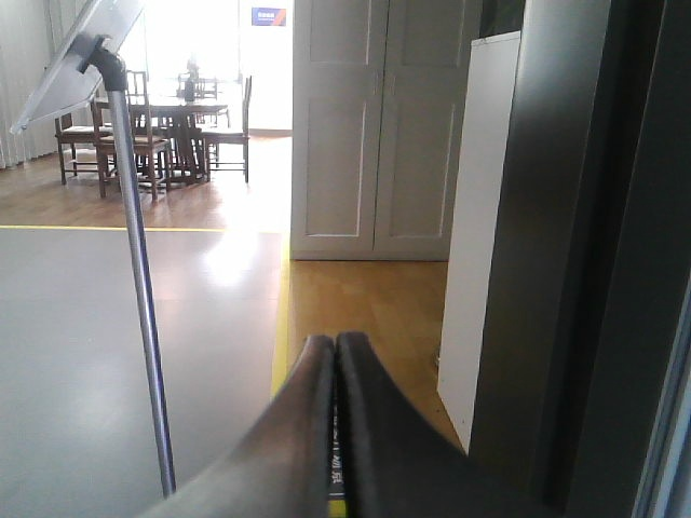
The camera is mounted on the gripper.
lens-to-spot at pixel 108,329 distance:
227 centimeters
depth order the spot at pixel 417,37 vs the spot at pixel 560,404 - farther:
the spot at pixel 417,37
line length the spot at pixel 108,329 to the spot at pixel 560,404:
223 centimeters
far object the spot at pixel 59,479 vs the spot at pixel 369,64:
the spot at pixel 369,64
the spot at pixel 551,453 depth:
36 centimeters
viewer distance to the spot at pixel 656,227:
28 centimeters
